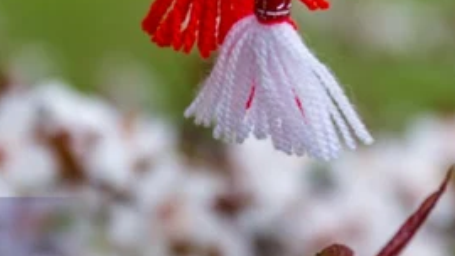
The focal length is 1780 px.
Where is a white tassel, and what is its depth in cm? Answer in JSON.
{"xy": [277, 95], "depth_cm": 28.6}
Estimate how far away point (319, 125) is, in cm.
28.6
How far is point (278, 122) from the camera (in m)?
0.29
